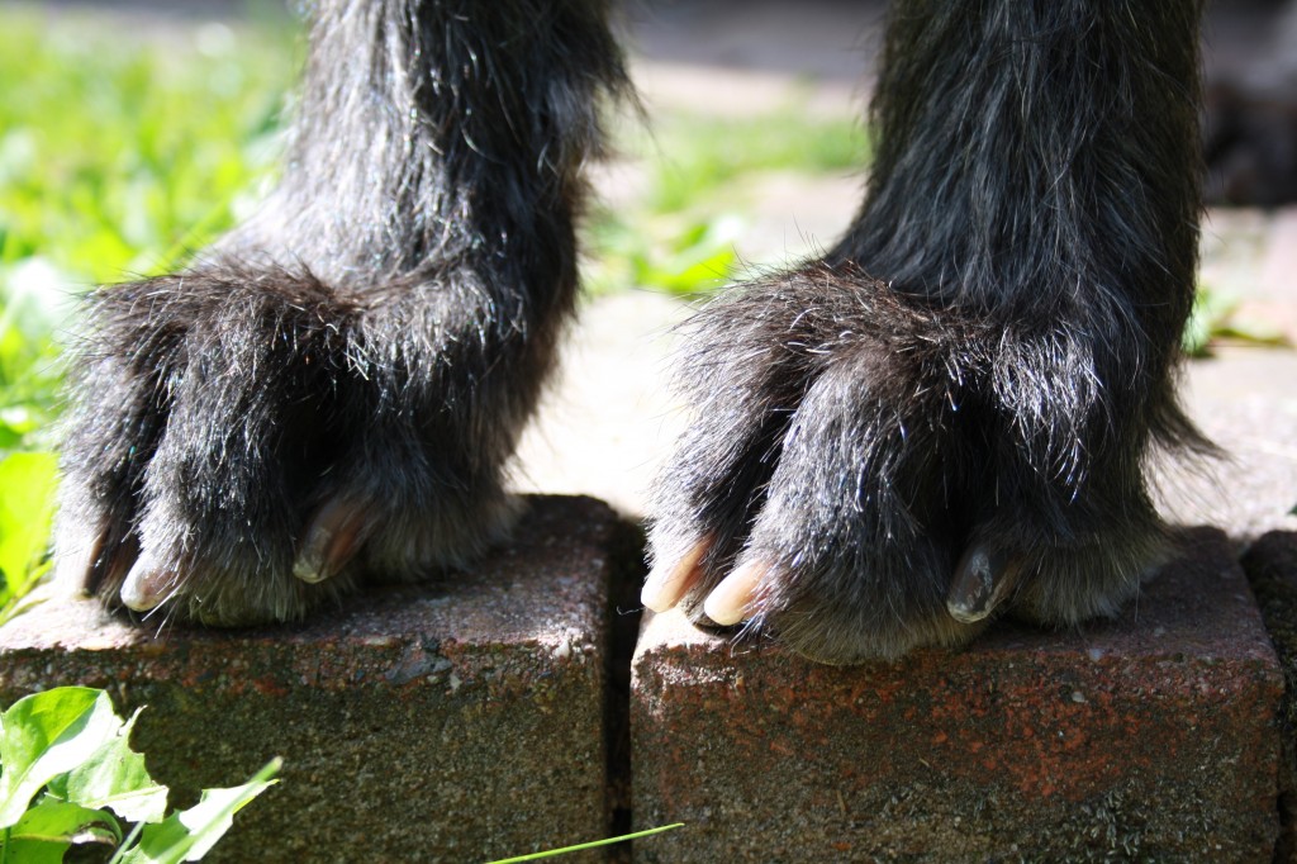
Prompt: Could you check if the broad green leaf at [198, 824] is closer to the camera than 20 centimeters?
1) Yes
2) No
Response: 2

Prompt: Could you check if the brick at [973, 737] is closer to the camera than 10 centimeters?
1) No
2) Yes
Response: 1

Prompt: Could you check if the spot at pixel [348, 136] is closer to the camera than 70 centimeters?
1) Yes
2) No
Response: 1

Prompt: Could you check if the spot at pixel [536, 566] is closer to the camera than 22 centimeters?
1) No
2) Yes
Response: 1

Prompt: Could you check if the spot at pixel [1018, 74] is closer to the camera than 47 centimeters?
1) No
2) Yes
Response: 2

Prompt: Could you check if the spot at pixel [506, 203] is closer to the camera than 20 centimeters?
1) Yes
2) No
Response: 2

